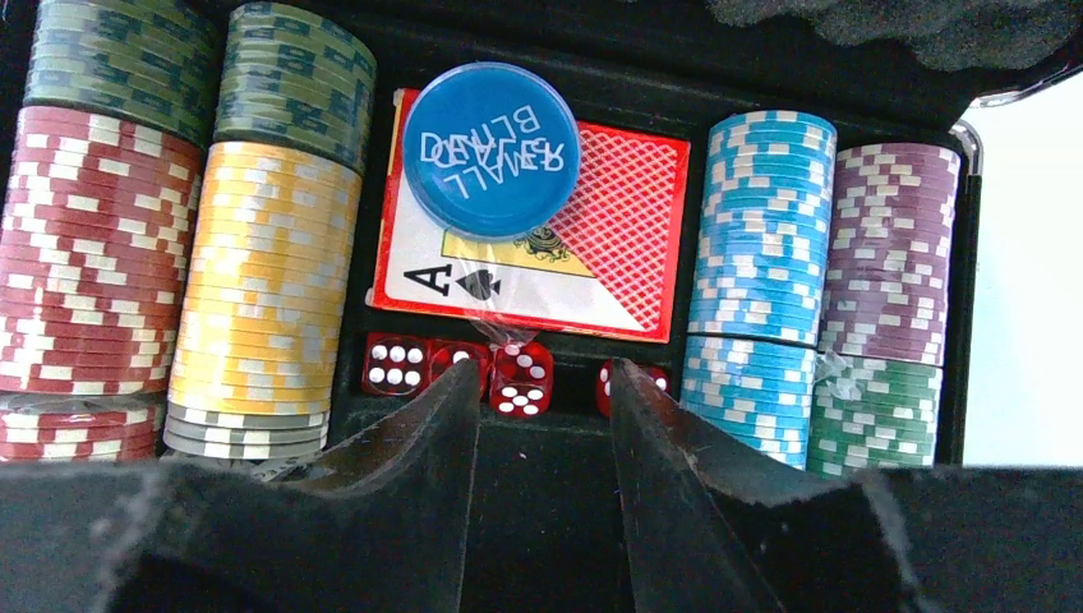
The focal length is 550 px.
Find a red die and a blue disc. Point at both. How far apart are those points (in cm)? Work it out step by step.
Red die: at (520, 390), depth ≈ 16.5 cm
Blue disc: at (491, 133), depth ≈ 15.6 cm
Gap in the image plane ≈ 7.5 cm
Depth gap = 16.5 - 15.6 = 0.9 cm
Straight-line distance = √(gap in the image plane² + depth gap²) = √(7.5² + 0.9²) = 7.6 cm
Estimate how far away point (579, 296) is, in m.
0.17
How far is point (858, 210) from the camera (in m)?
0.17
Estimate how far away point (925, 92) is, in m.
0.17
